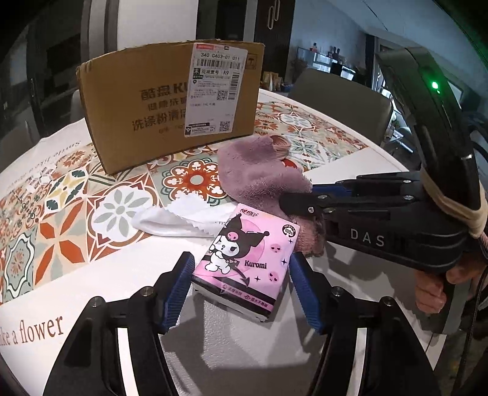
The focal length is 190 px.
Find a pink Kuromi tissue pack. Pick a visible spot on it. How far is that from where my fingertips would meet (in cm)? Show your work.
Where the fingertips would meet: at (241, 256), depth ≈ 13.1 cm
Pink Kuromi tissue pack: at (241, 273), depth ≈ 10.5 cm
Forward = object depth - fingertip depth = 10.5 - 13.1 = -2.6 cm
Right of the fingertips ≈ 0.0 cm
Down from the fingertips ≈ 0.4 cm
Distance = sqrt(forward^2 + right^2 + down^2) = sqrt((-2.6)^2 + 0.0^2 + 0.4^2) = 2.6 cm
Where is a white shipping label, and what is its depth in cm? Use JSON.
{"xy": [217, 66], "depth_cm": 17.5}
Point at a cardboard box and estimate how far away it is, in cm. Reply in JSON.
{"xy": [133, 91], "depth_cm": 14.4}
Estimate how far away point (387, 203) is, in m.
0.079
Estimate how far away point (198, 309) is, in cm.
11.1
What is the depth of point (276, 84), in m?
2.061
